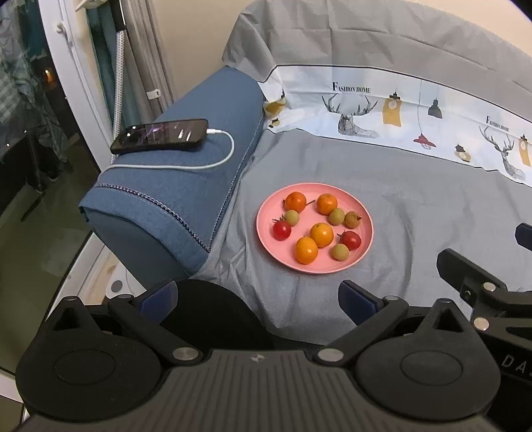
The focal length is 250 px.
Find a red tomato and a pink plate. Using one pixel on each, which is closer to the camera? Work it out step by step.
Red tomato: pixel (349, 239), depth ≈ 37.9 cm
Pink plate: pixel (272, 209), depth ≈ 44.9 cm
Compare the depths: 37.9 < 44.9
Answer: red tomato
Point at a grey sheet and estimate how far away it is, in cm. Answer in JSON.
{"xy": [425, 204], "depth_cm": 44.5}
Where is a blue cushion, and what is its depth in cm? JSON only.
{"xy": [180, 207], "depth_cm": 30.9}
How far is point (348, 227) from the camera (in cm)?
41.8
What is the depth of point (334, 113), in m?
0.690
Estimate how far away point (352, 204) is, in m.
0.438
